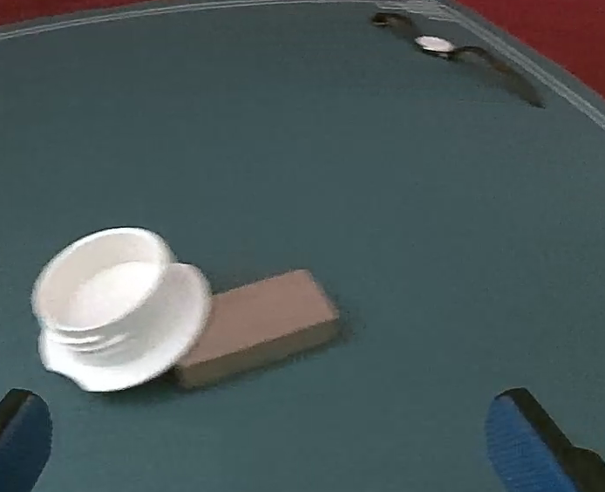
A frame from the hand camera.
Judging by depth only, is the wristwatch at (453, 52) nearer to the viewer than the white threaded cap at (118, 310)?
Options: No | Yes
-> No
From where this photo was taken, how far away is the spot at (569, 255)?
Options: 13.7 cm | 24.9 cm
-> 24.9 cm
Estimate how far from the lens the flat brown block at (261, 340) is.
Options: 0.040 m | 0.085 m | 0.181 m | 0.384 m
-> 0.181 m
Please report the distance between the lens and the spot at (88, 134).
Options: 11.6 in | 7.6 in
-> 11.6 in
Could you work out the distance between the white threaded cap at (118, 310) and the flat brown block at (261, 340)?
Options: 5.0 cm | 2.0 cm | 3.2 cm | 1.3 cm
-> 5.0 cm
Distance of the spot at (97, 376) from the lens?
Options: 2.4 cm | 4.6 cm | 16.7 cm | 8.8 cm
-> 16.7 cm
